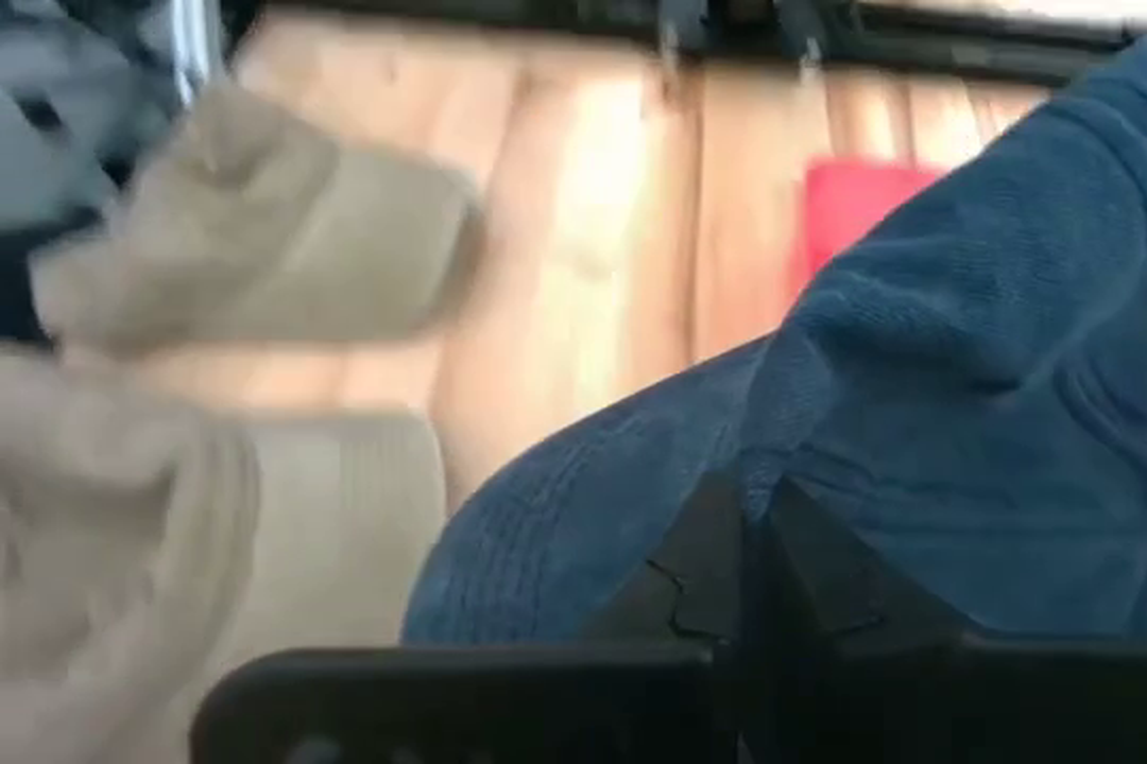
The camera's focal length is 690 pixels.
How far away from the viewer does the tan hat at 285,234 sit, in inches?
14.0
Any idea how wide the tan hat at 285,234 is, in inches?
7.4
